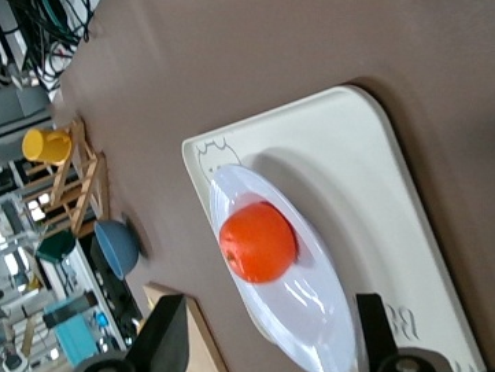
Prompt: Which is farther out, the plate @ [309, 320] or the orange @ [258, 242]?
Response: plate

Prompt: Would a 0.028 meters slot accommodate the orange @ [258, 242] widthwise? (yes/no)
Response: No

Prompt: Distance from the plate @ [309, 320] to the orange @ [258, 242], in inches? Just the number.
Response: 5.3

